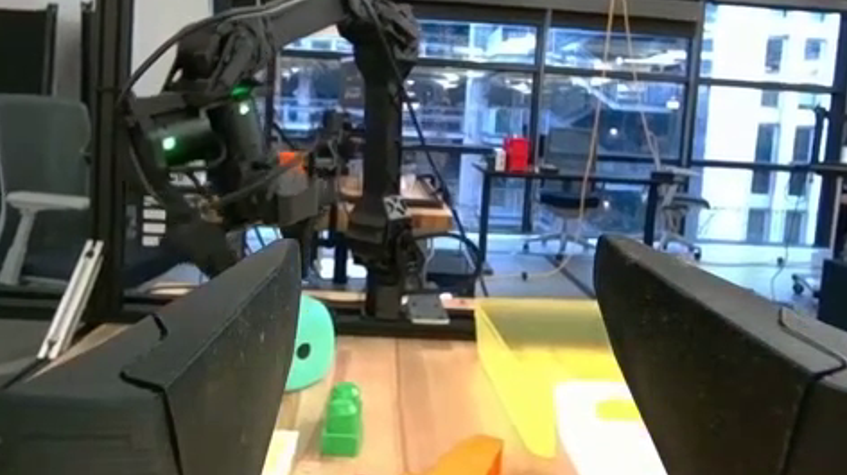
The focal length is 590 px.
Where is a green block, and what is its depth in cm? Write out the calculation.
Position in the image: (343, 413)
Opposite edges: (341, 384), (341, 456)
Span in pixels = 456 − 384 = 72 px
Physical span ≈ 5.9 cm
Depth = focal length × physical span / span in pixels = 590 × 5.9 / 72 = 48.3 cm
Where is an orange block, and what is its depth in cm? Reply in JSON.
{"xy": [474, 463], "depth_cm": 43.8}
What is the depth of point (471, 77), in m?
4.29
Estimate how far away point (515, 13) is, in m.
4.30
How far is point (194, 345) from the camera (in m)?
0.07
